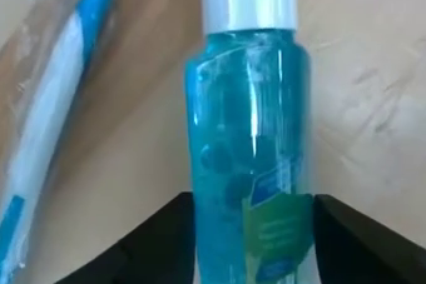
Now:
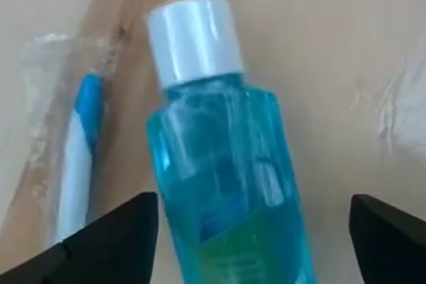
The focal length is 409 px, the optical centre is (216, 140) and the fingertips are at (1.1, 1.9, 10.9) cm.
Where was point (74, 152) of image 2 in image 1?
[68, 59]
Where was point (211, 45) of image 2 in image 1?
out of view
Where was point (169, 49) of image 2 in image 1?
out of view
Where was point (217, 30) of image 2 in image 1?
out of view
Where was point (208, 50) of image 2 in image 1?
out of view
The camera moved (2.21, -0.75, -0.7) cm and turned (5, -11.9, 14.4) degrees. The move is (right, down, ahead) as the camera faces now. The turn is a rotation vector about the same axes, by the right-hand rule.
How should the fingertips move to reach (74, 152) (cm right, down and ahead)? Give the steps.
In image 1: (68, 59)
Lens distortion: small
Without the rotation = (68, 59) rotated by (-5, 11.9, -14.4) degrees = (149, 125)
Disparity in x = 149 - 74 = 75 px
Pixels from centre = 149 - 216 = -67 px
Depth = (focal length * move right - pixels from centre * move ahead) / disparity = (409 * 2.21 - (-67) * (-0.7)) / 75 = (903.89 - 46.9) / 75 = 856.99 / 75 = 11.4 cm
Right of the camera = (x - centre x) * depth / focal length = (74 - 216) * 11.4 / 409 = -4.0 cm
Down from the camera = (y - centre y) * depth / focal length = (152 - 140) * 11.4 / 409 = 0.3 cm
From the fingertips = (right, down, depth) - fingertips = (-4.0, 0.3, 11.4) - (1.1, 1.9, 10.9) = (-5.1, -1.6, 0.5) cm
Is that point where the fingertips would close? no
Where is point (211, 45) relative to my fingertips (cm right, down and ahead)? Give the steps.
In image 1: out of view, so can't triangulate
Depth by eye: about 9.7 cm
Right of the camera = (x - centre x) * depth / focal length = (211 - 216) * 9.7 / 409 = -0.1 cm
Down from the camera = (y - centre y) * depth / focal length = (45 - 140) * 9.7 / 409 = -2.3 cm
From the fingertips = (right, down, depth) - fingertips = (-0.1, -2.3, 9.7) - (1.1, 1.9, 10.9) = (-1.2, -4.2, -1.2) cm
Is that point where the fingertips would close? no
